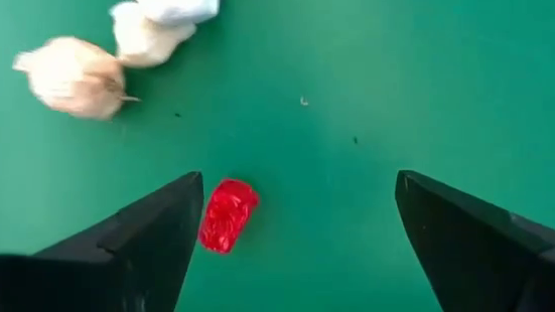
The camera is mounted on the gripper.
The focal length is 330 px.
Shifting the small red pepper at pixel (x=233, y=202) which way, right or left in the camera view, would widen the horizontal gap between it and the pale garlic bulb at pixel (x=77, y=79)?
right
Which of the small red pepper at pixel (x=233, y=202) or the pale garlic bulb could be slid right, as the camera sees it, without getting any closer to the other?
the small red pepper
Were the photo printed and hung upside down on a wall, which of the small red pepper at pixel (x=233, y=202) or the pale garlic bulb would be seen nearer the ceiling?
the small red pepper
